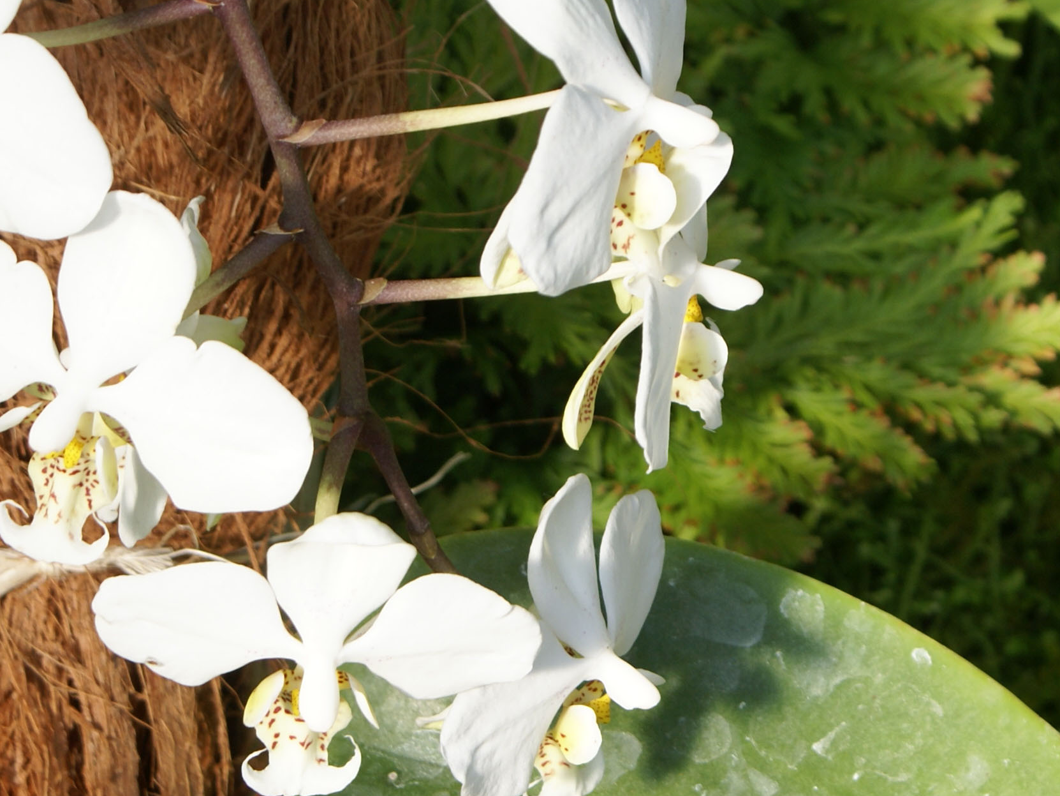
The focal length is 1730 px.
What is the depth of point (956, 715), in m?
0.281
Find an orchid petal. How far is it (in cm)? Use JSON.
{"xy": [212, 428], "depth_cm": 20.6}
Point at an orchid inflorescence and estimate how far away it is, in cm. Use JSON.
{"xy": [154, 263], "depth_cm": 20.2}
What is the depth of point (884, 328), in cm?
35.2
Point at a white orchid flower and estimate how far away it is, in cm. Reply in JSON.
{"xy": [319, 639], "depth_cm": 21.1}
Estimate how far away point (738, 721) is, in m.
0.281
